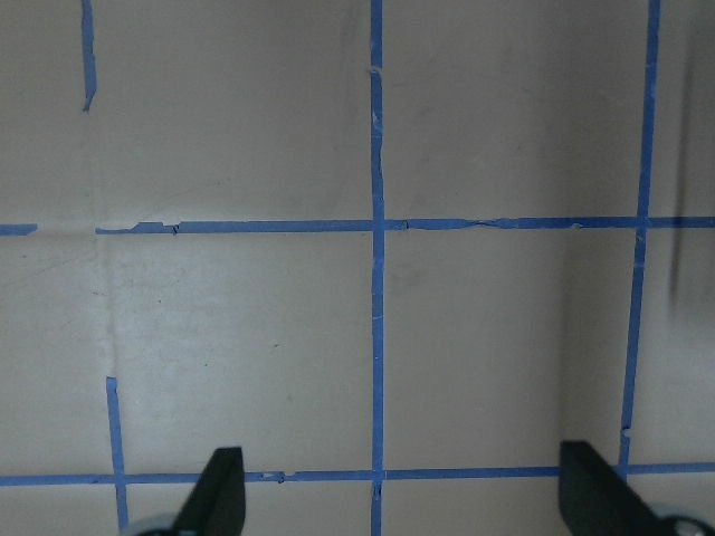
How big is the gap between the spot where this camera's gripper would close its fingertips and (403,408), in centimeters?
33.7

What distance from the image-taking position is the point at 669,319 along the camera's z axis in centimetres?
47.9

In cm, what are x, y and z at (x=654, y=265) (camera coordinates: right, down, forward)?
(26.5, 0.1, 47.1)

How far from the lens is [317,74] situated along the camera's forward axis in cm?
44.1

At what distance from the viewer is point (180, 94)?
441 mm

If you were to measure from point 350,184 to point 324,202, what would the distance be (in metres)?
0.028

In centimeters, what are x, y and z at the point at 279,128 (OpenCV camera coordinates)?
(-7.3, -11.7, 44.7)

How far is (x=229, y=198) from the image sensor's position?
0.455 meters

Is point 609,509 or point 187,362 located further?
point 187,362

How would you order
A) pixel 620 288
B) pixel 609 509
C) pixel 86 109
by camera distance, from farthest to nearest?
pixel 620 288
pixel 86 109
pixel 609 509

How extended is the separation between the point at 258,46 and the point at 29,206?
0.245 meters

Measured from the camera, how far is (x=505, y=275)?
1.542 feet

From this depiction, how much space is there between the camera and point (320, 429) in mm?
489

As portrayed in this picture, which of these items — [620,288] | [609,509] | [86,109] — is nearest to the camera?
[609,509]

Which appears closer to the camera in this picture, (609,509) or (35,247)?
(609,509)

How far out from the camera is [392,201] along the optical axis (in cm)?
45.8

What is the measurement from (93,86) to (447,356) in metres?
0.392

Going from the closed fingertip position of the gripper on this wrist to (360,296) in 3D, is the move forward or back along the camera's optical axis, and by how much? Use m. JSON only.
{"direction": "forward", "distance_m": 0.311}

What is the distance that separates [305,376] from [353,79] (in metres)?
0.270

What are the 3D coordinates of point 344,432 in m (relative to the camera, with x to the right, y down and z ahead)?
(-0.018, 0.160, 0.490)

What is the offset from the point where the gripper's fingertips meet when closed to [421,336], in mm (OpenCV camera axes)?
(42, 7, 317)

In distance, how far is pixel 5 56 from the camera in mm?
434

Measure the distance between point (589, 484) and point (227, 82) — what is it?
41.5 cm

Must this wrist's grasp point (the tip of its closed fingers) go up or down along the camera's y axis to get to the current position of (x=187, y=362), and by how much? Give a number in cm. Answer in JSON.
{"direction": "down", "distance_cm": 3.0}

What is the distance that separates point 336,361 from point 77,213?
0.871 feet

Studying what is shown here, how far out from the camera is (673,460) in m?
0.500

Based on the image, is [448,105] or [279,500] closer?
[448,105]
